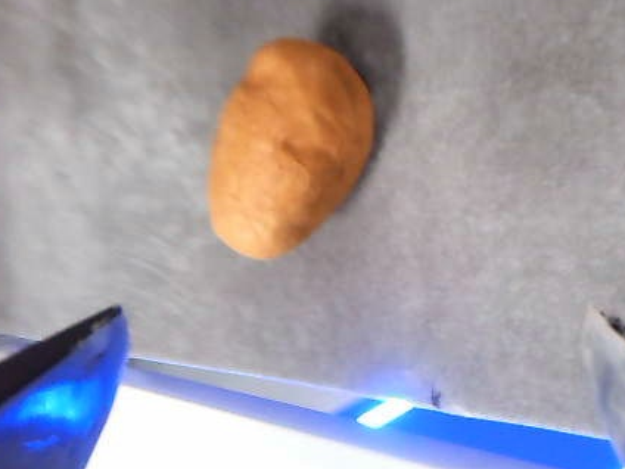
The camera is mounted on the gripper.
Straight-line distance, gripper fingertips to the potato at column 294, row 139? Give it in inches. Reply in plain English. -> Around 5 inches to the potato at column 294, row 139.
